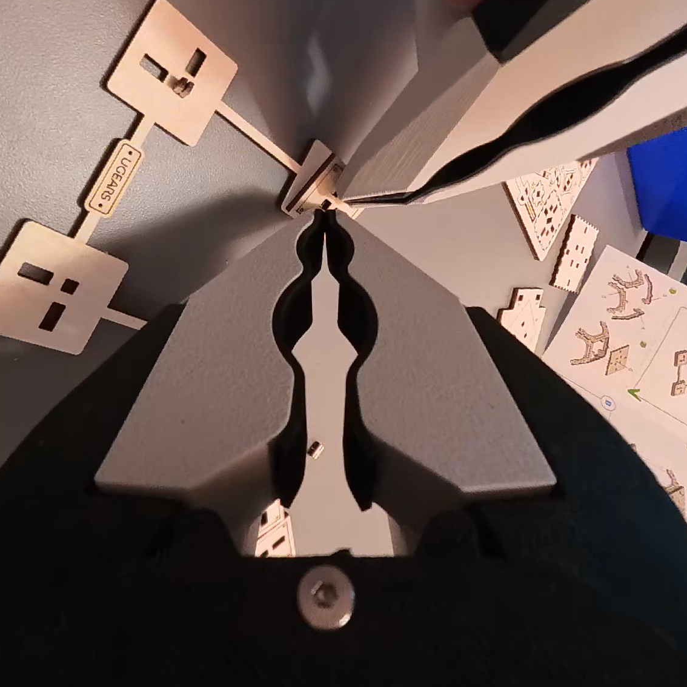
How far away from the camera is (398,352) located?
8.6 centimetres

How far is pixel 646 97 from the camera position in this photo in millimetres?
111

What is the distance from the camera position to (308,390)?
7.42 inches

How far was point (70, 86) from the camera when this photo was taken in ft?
0.316

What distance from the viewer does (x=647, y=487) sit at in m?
0.070

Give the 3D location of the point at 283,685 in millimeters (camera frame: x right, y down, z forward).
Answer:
(-6, 29, 50)

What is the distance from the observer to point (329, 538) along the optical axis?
0.771 ft

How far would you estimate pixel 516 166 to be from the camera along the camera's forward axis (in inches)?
5.08

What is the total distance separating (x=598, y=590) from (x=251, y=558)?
38 mm

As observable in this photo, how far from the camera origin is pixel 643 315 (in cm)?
33.6

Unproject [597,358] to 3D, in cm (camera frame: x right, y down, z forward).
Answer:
(16.8, 0.4, 34.0)

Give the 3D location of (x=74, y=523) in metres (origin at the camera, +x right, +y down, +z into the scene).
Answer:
(-0.033, 0.021, 0.063)

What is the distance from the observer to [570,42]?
88 mm
